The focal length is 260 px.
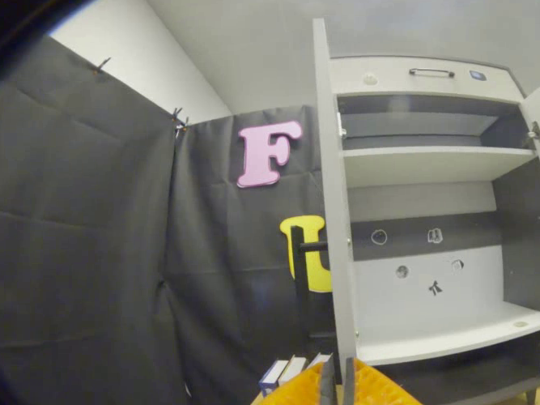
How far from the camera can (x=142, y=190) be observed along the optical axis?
3.034 ft

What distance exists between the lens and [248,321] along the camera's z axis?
834 mm

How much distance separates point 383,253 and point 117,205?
86.1cm

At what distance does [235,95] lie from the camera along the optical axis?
7.515 ft

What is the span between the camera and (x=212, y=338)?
0.858 m

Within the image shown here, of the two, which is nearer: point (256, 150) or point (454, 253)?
point (454, 253)

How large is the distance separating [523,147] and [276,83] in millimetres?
2101

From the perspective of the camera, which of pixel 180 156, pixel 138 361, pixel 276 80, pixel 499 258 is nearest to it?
pixel 499 258

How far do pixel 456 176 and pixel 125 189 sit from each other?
1.024 m

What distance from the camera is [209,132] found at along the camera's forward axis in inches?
39.46

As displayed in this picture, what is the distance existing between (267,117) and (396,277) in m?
0.786

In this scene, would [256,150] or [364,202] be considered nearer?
[364,202]

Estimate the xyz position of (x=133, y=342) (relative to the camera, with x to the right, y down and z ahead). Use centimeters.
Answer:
(-53.1, 51.6, 70.8)

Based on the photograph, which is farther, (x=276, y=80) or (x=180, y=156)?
(x=276, y=80)

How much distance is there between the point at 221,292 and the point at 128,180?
0.576 meters

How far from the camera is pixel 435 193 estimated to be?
1.811 ft

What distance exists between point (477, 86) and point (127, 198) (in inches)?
42.40

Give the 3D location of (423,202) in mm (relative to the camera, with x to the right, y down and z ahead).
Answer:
(372, -7, 557)

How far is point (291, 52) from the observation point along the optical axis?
173.1cm

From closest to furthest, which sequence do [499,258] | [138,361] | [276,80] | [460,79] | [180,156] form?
1. [460,79]
2. [499,258]
3. [138,361]
4. [180,156]
5. [276,80]

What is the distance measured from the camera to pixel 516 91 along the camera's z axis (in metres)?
0.327

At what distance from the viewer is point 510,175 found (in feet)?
1.353

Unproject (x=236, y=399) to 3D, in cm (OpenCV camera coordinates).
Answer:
(-22.0, 92.4, 80.4)
